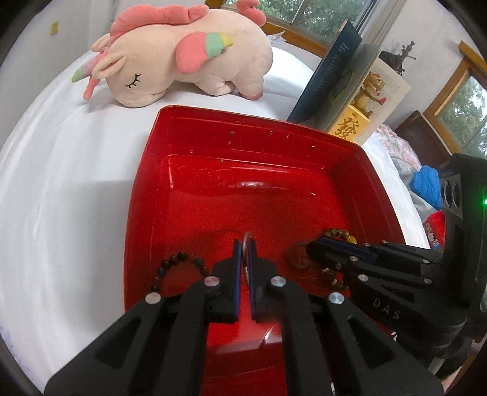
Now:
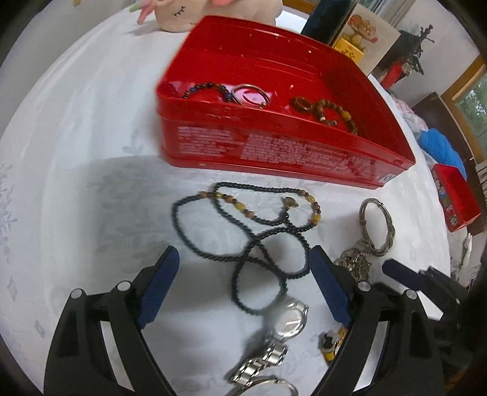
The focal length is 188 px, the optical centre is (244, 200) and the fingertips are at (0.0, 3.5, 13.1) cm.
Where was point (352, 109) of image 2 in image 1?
[357, 217]
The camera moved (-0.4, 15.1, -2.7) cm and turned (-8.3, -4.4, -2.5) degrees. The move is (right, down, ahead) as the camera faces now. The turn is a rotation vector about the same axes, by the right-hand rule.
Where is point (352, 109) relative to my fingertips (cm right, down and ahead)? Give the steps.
Match in image 1: (357, 217)
Lens distortion: too large to triangulate
Estimated depth ≈ 22.8 cm
Right of the camera ≈ 16.7 cm
Down from the camera ≈ -14.0 cm
Offset = (right, down, depth) - fingertips = (16.7, -14.0, 22.8) - (0.0, 3.5, 13.1) = (16.7, -17.5, 9.7) cm
Is that point where the fingertips would close? no
